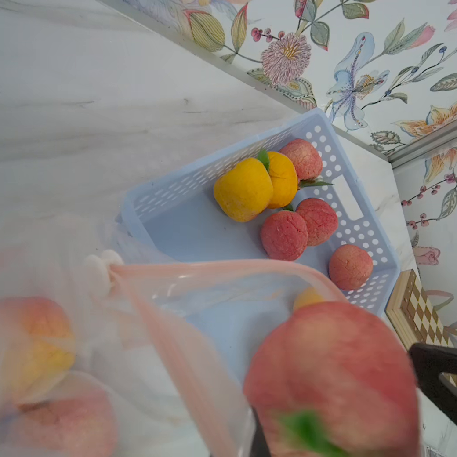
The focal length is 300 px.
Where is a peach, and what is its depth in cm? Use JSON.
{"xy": [350, 264], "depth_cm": 42.1}
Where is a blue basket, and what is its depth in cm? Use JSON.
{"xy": [171, 213], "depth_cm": 30.5}
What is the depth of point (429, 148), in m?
0.745
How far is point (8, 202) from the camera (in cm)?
22.6
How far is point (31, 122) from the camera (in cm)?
24.9
